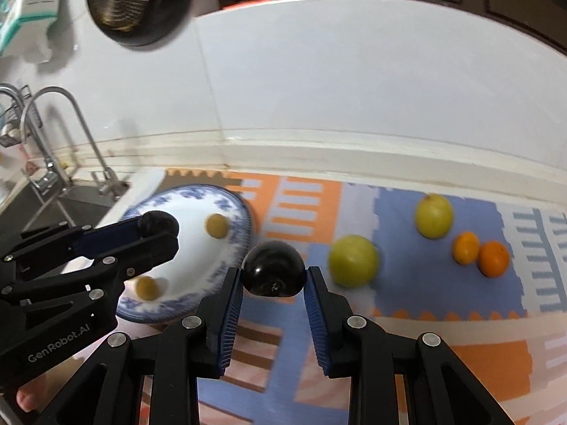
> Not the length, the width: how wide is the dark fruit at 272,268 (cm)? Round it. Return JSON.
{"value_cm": 3}
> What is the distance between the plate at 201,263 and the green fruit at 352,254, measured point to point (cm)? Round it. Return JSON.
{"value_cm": 16}
